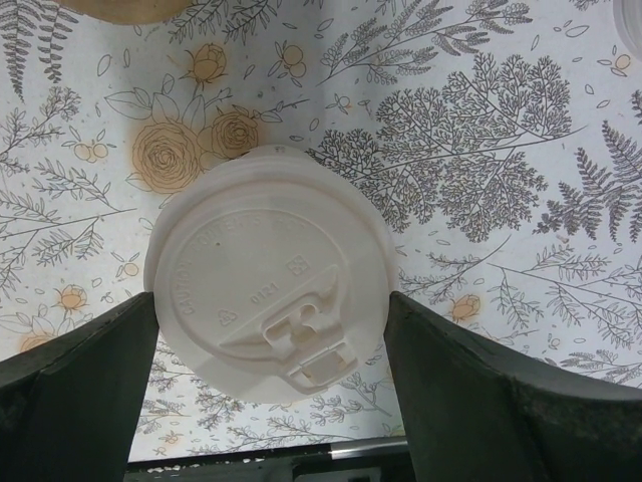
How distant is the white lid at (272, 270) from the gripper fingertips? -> 0.6 inches
